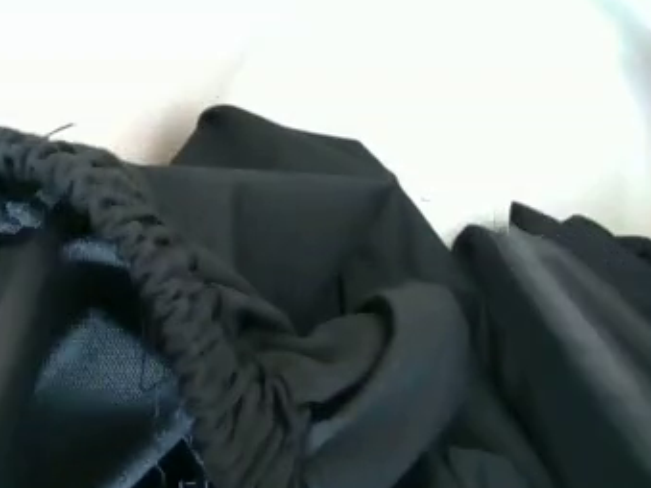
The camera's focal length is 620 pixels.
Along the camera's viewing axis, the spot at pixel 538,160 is 43.0 cm out.
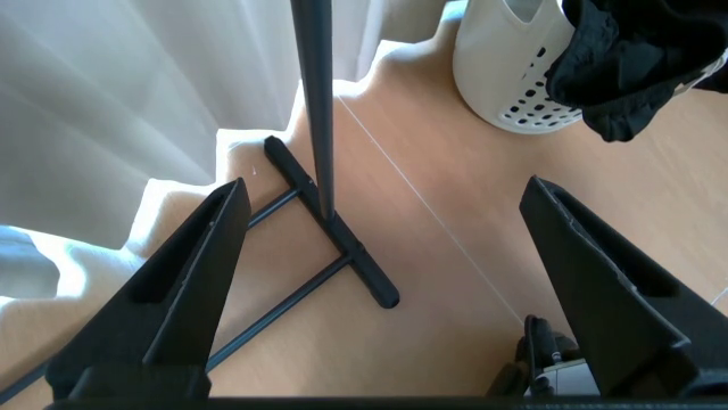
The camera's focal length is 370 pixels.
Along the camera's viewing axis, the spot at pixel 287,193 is 71.9 cm out.
